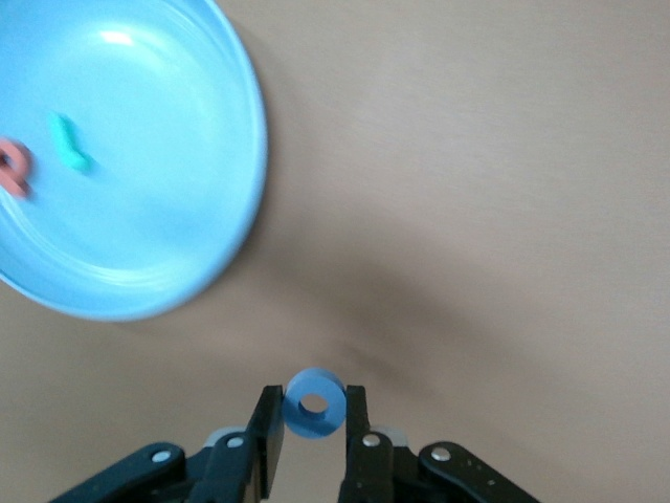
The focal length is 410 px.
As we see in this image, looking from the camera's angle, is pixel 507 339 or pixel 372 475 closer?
pixel 372 475

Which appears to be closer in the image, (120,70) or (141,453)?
(141,453)

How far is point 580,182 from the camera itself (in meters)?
0.208

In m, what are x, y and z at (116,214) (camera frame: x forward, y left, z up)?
(0.240, 0.132, 0.025)

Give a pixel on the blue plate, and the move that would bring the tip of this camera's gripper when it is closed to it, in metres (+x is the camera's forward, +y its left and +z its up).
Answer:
[157, 231], offset (0.073, 0.096, 0.077)

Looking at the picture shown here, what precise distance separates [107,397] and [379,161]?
0.233m

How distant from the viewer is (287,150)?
22.5 centimetres

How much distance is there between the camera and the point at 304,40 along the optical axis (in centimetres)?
21.4

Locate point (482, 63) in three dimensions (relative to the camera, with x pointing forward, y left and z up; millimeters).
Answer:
(205, -73, 98)

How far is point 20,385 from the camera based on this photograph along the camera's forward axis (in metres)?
0.274

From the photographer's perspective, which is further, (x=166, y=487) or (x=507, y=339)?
(x=507, y=339)

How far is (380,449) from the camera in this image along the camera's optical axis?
11.3cm

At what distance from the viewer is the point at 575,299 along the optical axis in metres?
0.219

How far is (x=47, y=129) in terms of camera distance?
0.238 m

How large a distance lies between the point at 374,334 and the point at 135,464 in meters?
0.151

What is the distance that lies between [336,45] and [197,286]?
0.487 ft

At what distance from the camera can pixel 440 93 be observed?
210mm

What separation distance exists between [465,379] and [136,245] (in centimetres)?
20.8
